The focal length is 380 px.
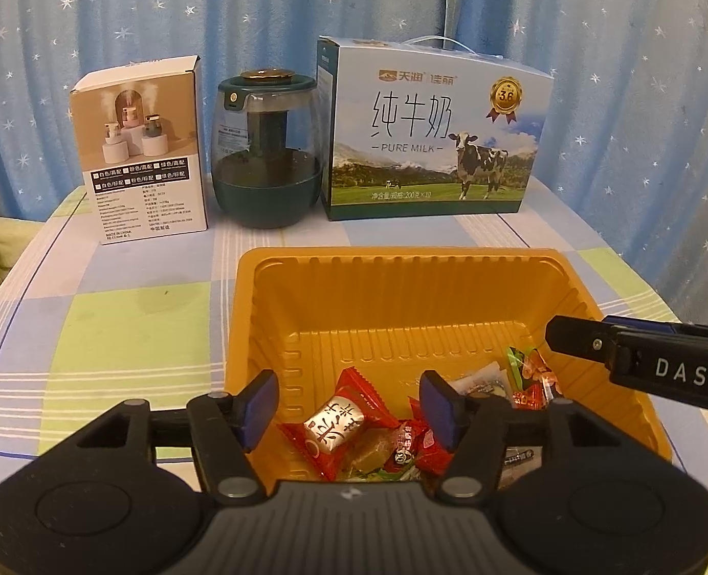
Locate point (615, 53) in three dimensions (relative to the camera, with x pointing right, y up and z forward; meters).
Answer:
(0.478, 0.424, 0.474)

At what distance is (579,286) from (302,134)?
30.0cm

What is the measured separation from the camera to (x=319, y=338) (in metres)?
0.300

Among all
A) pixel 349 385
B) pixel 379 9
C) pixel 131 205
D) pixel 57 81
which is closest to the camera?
pixel 349 385

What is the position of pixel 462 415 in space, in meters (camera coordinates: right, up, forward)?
(0.029, -0.034, 0.095)

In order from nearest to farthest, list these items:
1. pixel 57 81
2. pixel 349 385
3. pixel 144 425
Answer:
pixel 144 425 → pixel 349 385 → pixel 57 81

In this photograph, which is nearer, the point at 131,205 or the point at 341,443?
the point at 341,443

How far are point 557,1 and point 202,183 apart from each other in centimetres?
63.6

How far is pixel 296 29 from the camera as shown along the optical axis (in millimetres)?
554

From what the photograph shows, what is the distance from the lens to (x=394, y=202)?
1.456 feet

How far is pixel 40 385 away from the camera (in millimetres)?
229

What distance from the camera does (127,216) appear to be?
0.362 m

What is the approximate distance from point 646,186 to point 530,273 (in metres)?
0.603

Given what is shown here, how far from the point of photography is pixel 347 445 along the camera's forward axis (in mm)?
213

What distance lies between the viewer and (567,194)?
0.675m

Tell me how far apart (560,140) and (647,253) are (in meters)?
0.503

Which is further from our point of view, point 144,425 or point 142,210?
point 142,210

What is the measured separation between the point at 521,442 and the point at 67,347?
342mm

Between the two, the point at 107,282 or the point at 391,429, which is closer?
the point at 391,429

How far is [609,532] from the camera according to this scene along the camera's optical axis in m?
0.041

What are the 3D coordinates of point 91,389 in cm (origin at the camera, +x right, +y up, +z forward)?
(-20.5, -8.0, 24.0)

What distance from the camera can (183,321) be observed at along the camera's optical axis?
12.00 inches

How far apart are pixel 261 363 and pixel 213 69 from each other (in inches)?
23.41
